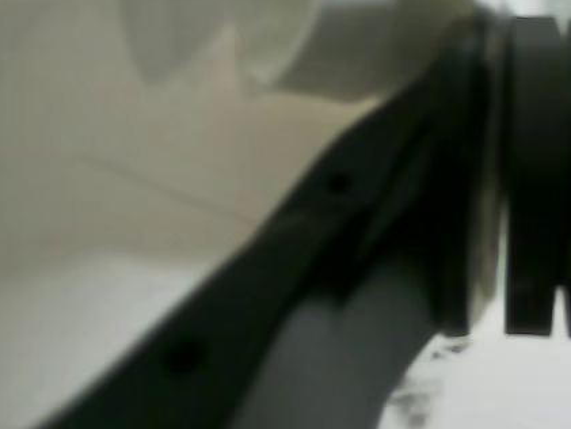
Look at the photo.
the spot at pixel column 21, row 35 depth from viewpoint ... 4.5 in
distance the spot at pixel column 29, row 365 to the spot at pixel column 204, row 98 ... 1.7 in
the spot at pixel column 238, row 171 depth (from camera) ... 4.7 in
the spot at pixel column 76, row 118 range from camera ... 4.6 in
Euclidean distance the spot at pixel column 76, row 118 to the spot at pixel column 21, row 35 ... 0.5 in
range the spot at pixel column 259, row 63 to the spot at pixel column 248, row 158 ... 0.6 in
